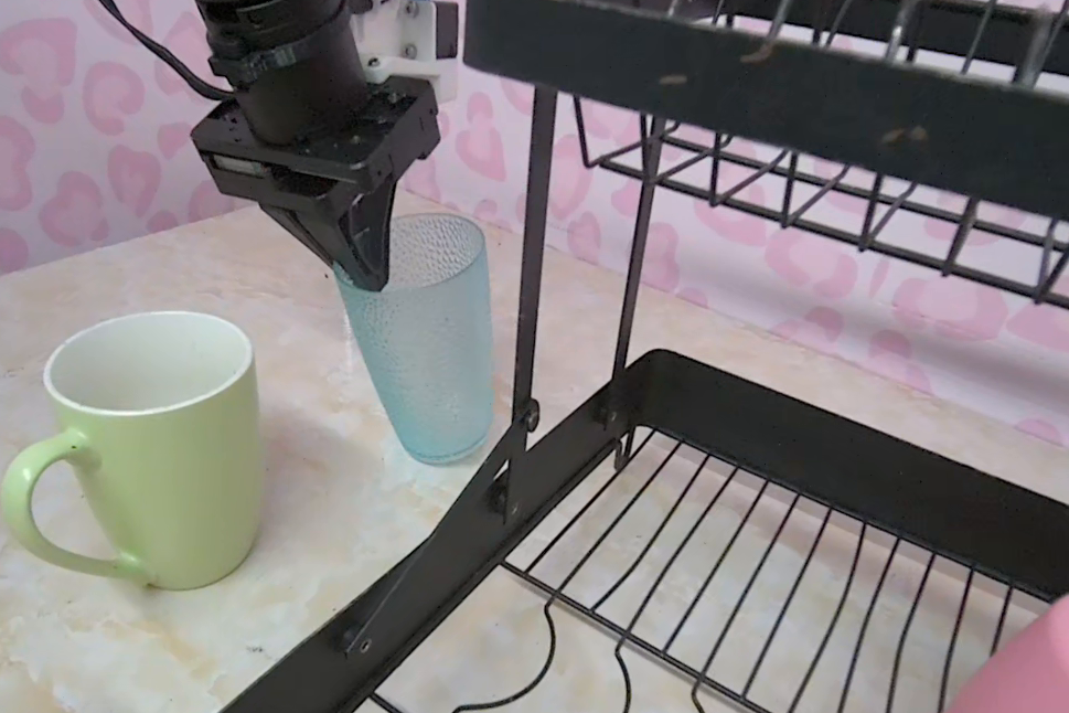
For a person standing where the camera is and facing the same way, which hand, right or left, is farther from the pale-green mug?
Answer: Right.
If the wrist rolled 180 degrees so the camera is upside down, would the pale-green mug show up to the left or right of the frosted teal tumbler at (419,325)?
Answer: Right.
